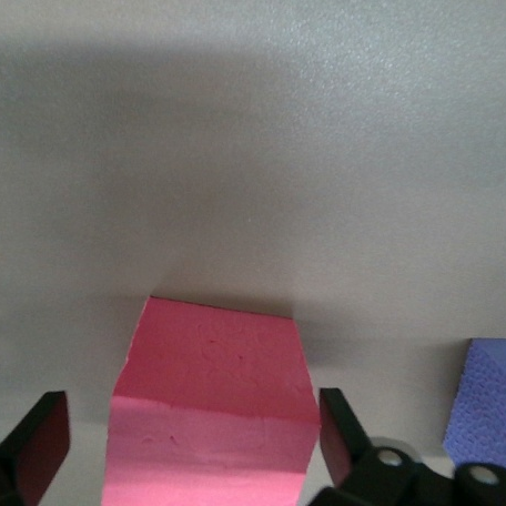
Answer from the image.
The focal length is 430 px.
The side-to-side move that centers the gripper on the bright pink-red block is 8 mm right.
